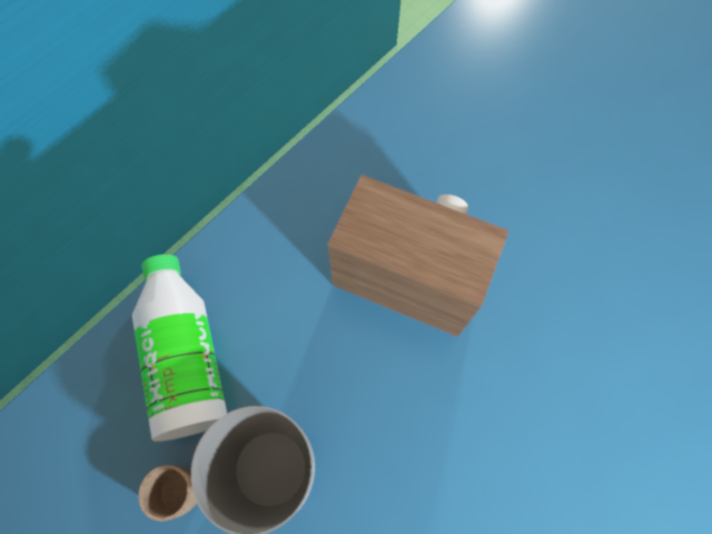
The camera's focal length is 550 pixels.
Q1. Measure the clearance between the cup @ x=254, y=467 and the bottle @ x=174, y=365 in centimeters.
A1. ~1.3 cm

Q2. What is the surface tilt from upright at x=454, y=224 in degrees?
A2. ~90°

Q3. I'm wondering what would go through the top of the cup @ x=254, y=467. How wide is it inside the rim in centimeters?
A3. ~7.7 cm

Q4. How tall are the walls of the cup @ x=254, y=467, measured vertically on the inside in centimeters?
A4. ~8.4 cm

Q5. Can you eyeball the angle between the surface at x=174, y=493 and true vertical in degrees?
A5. ~90°

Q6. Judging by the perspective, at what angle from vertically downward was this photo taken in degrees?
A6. ~20°

